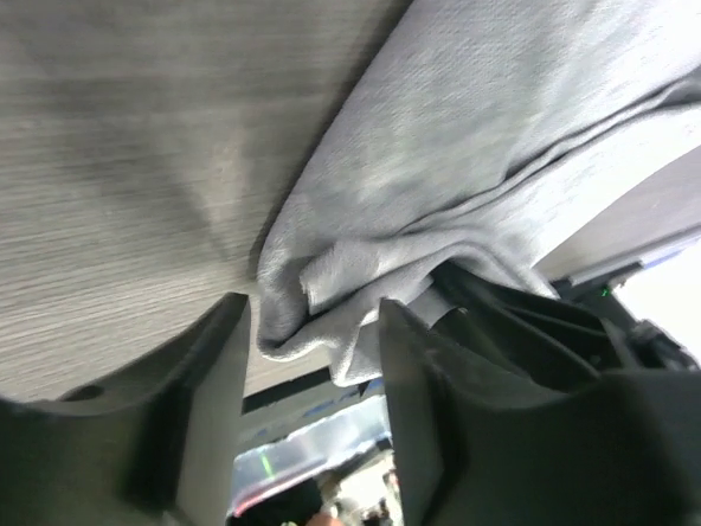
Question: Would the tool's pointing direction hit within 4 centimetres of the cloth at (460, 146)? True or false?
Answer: false

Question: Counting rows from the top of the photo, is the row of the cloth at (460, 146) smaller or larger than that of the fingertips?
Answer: smaller

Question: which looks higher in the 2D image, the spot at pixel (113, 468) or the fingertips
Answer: the fingertips

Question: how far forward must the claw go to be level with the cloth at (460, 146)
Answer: about 3.9 centimetres

